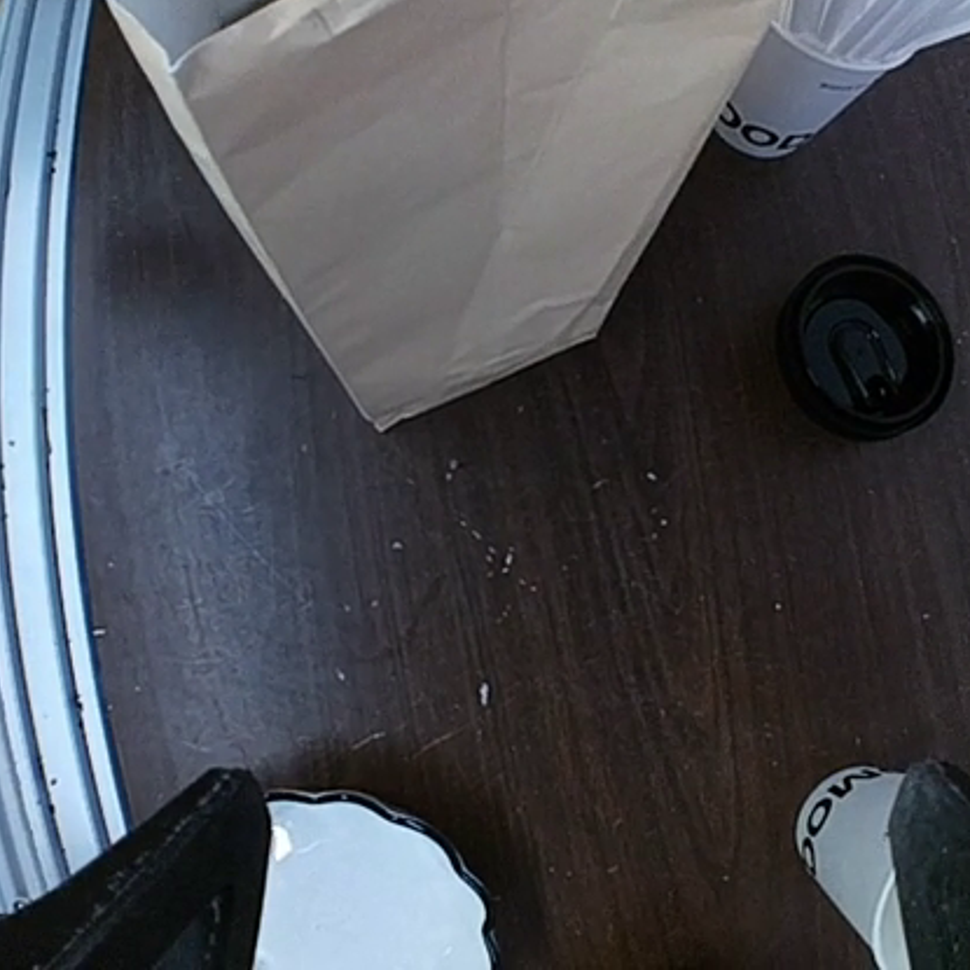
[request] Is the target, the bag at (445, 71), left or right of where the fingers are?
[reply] Left
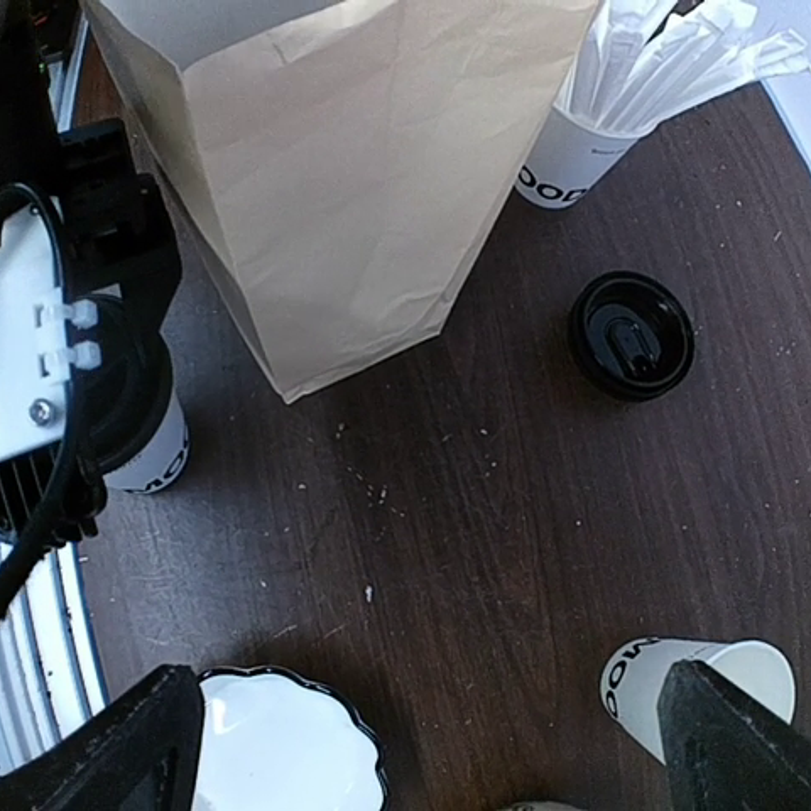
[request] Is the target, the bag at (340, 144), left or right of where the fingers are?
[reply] Left
